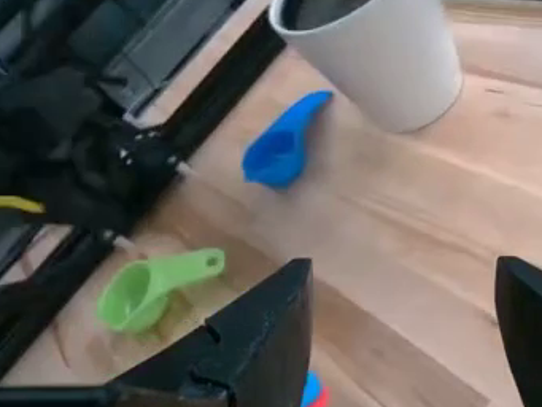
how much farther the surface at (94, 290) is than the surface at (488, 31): 0.154 m
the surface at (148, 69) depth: 3.586 m
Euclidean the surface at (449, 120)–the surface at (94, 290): 0.422 m
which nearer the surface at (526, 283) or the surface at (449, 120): the surface at (526, 283)
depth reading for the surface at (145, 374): 0.064 m
